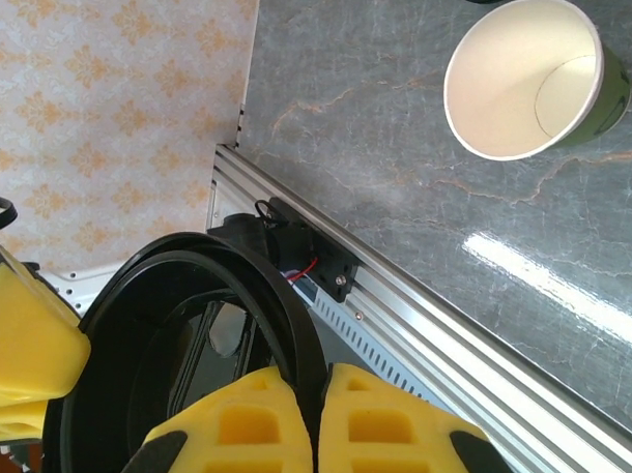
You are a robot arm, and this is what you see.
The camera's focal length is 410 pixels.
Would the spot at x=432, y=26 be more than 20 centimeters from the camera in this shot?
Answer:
Yes.
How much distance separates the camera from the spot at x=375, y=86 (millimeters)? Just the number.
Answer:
448
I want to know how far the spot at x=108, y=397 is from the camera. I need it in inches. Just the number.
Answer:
5.4
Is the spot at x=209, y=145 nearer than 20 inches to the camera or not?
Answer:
No.
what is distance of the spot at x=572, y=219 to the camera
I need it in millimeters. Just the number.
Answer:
310
